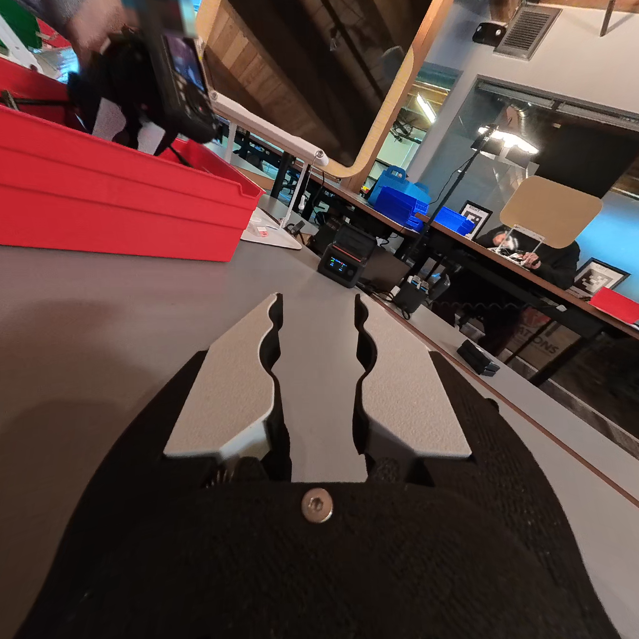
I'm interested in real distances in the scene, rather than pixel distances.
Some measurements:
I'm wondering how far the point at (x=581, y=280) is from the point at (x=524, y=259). 1.06 m
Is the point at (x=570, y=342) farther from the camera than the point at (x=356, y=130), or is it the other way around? The point at (x=570, y=342)
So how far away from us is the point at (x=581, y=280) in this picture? 1.97 m
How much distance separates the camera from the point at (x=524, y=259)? 1.37 m
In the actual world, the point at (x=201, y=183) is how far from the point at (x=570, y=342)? 4.12 m
